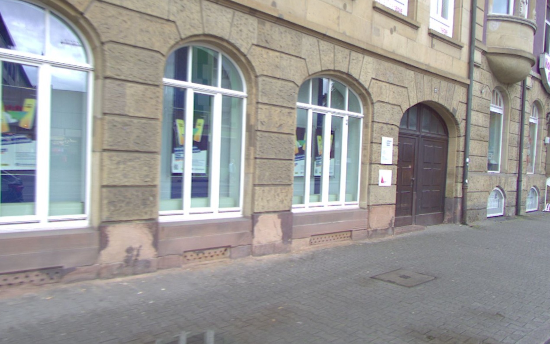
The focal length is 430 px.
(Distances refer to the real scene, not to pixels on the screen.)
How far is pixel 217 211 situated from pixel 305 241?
1806 mm

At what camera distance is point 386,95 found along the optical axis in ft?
28.3

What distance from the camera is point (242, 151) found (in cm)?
629

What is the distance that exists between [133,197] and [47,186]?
913 mm

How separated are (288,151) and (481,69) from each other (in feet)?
24.8

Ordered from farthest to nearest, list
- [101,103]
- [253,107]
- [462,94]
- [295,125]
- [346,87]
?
1. [462,94]
2. [346,87]
3. [295,125]
4. [253,107]
5. [101,103]

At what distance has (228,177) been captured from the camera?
664 cm

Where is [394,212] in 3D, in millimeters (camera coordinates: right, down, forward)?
(2386, 784, 8999)

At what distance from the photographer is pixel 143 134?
489cm

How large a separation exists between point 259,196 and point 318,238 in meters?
1.66

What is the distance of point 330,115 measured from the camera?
7.74 meters

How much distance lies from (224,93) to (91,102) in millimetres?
1955

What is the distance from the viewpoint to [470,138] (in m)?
11.3

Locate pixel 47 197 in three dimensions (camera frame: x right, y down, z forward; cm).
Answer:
(-263, 28, 472)

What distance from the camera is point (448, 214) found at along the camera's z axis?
11416 millimetres

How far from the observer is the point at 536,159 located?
53.0 ft

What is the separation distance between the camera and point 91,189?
4674 millimetres

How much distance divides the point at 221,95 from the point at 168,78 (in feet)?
3.11

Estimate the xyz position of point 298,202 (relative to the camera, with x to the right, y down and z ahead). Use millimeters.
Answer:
(371, 492, 7240)

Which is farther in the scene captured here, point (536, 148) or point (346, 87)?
point (536, 148)

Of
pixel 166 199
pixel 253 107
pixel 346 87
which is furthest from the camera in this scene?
pixel 346 87

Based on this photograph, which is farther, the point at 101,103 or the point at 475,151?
the point at 475,151

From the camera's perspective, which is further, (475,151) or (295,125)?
(475,151)
